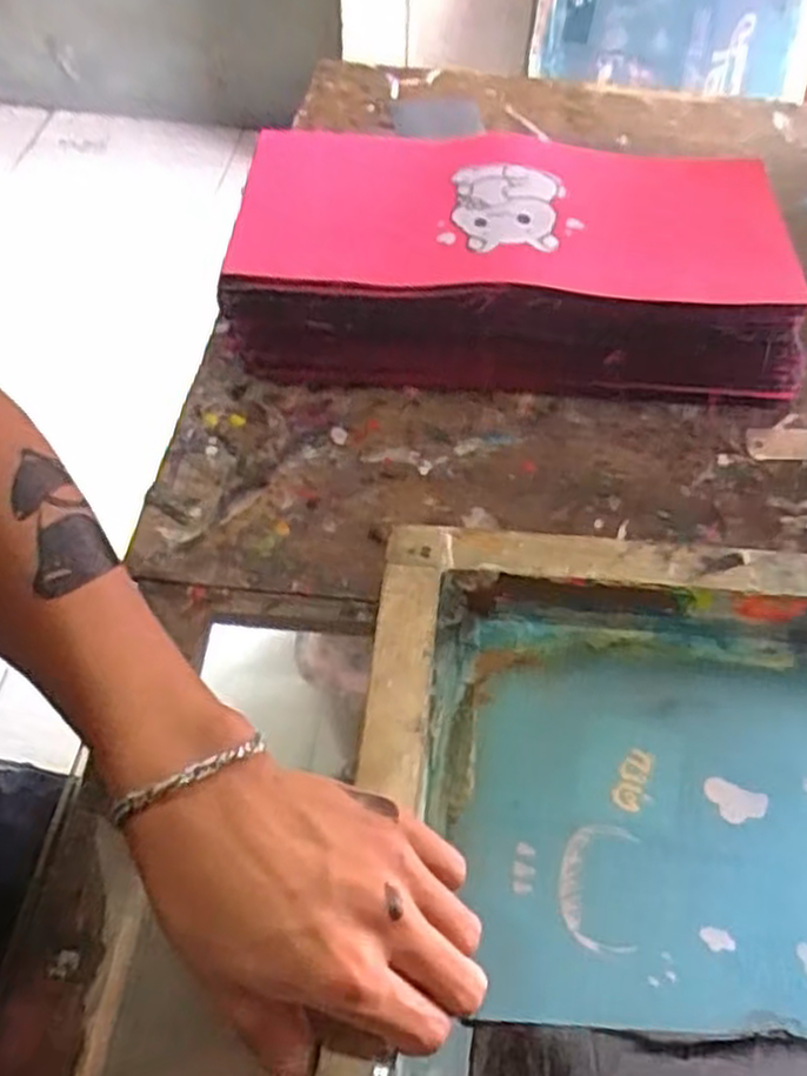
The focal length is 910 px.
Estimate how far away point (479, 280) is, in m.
0.570
